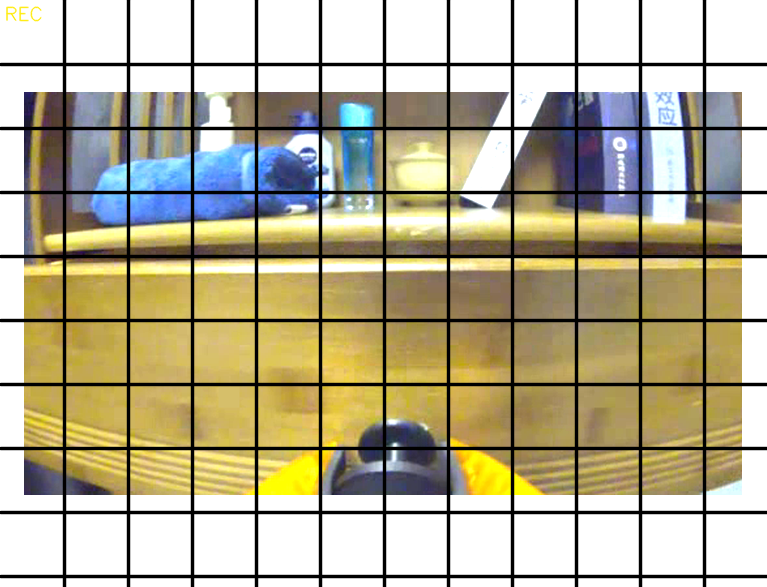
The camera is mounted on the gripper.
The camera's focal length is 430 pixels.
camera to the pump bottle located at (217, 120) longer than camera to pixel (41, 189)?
yes
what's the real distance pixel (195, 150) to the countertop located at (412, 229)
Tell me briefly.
About 371 millimetres.
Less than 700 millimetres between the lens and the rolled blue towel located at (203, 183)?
yes
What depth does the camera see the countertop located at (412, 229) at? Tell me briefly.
Close to 230 millimetres.
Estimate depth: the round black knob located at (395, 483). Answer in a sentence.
It's roughly 112 millimetres from the lens.
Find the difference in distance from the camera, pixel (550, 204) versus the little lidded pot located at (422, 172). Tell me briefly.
85 millimetres farther.
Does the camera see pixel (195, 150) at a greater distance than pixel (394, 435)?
yes
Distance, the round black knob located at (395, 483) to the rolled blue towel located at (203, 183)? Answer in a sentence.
They're about 263 millimetres apart.
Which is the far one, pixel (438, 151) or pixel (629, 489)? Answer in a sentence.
That would be pixel (438, 151).
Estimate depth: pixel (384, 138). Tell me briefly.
About 538 millimetres from the camera.
